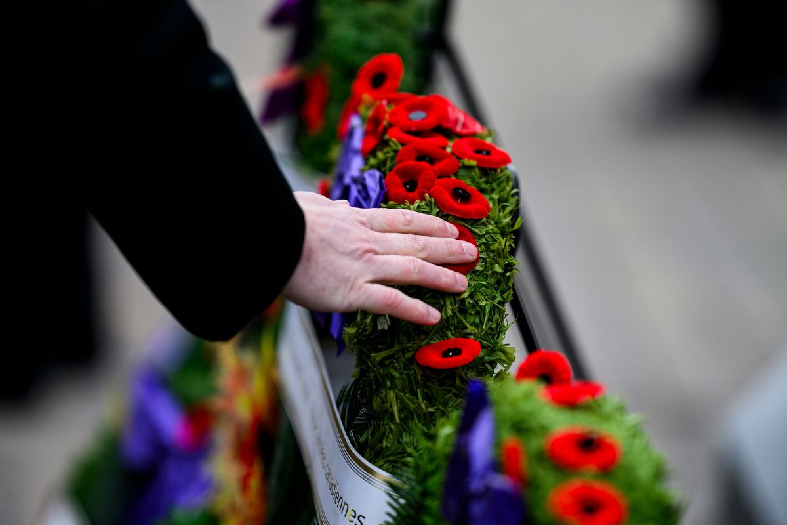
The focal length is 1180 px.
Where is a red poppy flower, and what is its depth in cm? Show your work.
Position in the image: (582, 449)
Edges: (544, 444), (621, 454)
Apparent size = sqrt((621 - 544)^2 + (454 - 444)^2) = 78 px
Physical size ≈ 5.0 cm
Depth = focal length * physical size / apparent size = 1180 * 5.0 / 78 = 75.6 cm
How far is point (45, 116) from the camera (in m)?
0.918
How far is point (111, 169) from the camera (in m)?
0.925
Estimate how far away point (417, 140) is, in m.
1.008
